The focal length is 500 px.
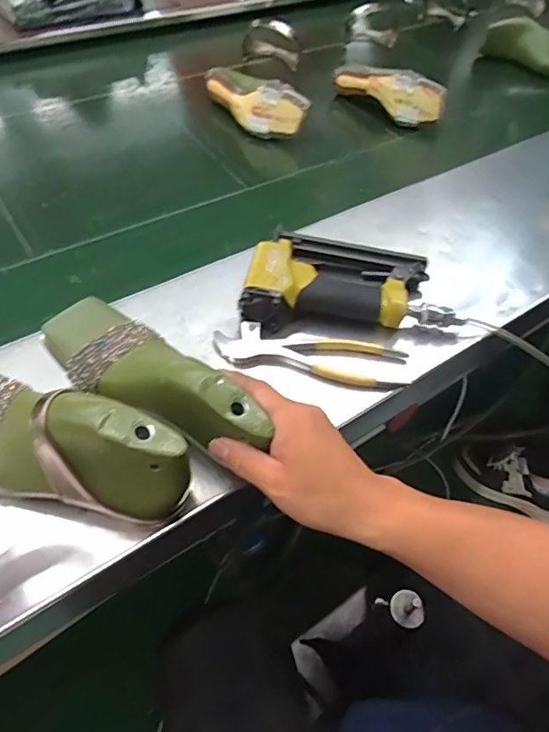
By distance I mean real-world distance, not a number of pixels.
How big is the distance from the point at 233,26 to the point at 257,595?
1248mm

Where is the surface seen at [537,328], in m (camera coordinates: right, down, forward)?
(0.444, -0.062, 0.832)

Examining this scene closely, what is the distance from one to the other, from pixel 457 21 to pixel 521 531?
1.35 m

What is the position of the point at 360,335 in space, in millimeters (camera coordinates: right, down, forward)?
(92, -32, 534)

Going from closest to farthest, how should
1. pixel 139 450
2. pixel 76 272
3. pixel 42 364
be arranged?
pixel 139 450, pixel 42 364, pixel 76 272

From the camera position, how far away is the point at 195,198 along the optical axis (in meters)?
0.73

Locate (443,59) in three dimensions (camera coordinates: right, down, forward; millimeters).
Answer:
(450, -817, 1319)

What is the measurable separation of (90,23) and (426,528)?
111.9 cm

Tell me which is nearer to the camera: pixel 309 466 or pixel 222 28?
pixel 309 466

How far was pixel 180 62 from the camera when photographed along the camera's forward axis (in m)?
1.25

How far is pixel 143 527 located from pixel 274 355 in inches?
7.85

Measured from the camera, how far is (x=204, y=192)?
0.73 meters

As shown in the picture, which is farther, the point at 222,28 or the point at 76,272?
the point at 222,28

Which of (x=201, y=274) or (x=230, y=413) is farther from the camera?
(x=201, y=274)

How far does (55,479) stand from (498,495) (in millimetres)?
1083

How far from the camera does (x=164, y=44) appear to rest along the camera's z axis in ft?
4.00

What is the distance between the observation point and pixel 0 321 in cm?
56.4

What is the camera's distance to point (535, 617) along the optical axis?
1.119ft

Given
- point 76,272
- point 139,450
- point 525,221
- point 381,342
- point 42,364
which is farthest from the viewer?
point 525,221

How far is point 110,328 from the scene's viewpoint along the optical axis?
44.5 cm

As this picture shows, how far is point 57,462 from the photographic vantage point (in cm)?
36.0

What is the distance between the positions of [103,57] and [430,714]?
135.2cm

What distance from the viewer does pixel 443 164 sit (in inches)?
36.73
